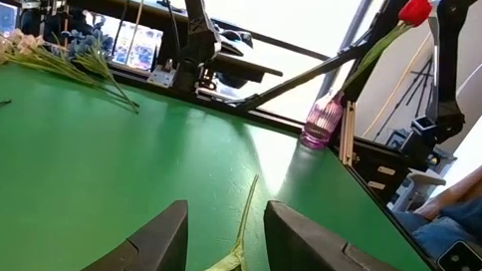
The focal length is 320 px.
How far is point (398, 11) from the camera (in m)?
0.64
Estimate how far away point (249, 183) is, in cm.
49.2
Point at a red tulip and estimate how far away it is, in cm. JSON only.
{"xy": [416, 10], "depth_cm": 57.6}
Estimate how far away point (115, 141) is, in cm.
48.0
